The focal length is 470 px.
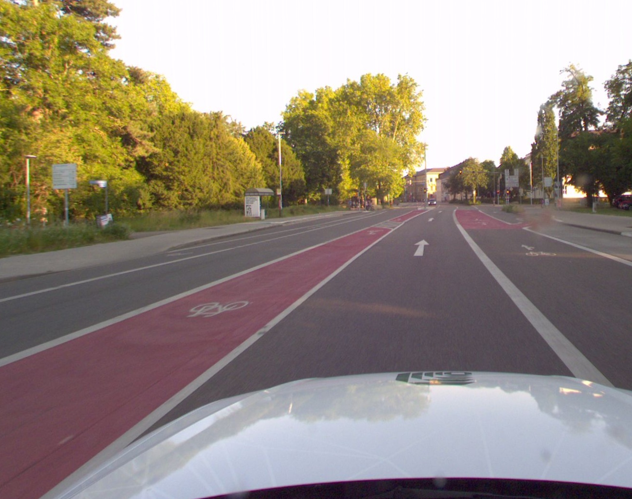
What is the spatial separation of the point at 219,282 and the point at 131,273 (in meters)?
3.76

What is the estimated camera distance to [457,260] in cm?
1078

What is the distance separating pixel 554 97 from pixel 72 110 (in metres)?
49.7

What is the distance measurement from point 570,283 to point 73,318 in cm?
756

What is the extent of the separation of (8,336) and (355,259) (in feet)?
22.1

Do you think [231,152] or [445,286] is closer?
[445,286]

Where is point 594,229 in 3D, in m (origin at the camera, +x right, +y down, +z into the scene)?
(12.69, -0.76, 19.00)

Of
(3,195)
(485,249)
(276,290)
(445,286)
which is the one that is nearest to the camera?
(445,286)

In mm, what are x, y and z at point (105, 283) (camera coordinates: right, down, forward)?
(-4111, 606, 11094)

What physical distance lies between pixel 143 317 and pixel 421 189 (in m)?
63.4

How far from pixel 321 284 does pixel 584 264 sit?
5717mm

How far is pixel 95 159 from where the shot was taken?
3854cm

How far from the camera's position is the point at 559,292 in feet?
22.1

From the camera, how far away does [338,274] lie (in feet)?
31.0

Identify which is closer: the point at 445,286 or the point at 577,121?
the point at 445,286

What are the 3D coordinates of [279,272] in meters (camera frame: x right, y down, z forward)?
(-0.64, 0.45, 10.50)

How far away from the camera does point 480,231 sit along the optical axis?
19.3 metres

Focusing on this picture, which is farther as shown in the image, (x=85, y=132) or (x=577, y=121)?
(x=577, y=121)

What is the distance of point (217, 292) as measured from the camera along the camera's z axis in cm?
865

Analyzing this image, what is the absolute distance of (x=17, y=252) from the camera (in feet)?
62.9

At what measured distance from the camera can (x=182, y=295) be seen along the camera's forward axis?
853 centimetres

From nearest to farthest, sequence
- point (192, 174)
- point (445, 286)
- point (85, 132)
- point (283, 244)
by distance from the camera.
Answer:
point (445, 286)
point (283, 244)
point (85, 132)
point (192, 174)

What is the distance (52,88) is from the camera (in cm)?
3647
